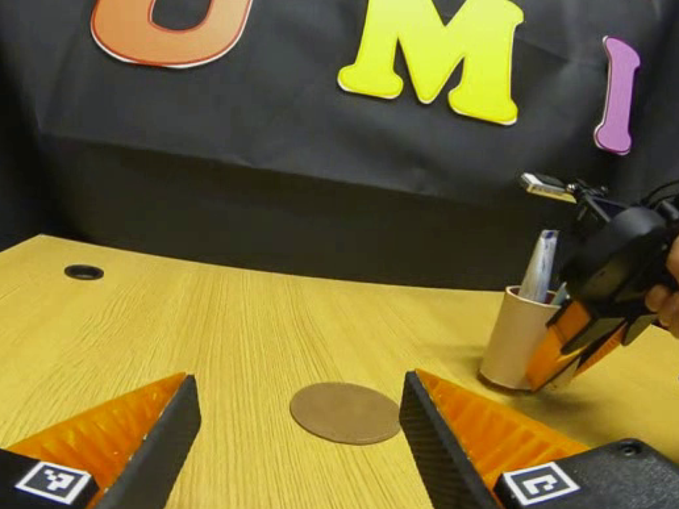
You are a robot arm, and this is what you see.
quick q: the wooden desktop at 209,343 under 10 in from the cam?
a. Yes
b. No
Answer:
b
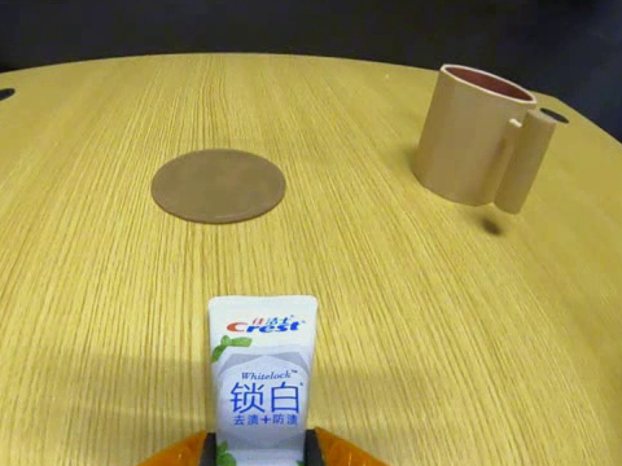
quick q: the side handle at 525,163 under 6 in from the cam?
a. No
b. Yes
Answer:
a
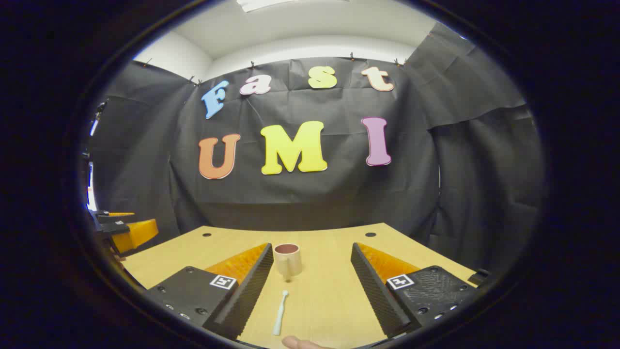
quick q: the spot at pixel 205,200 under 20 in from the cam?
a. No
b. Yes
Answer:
a
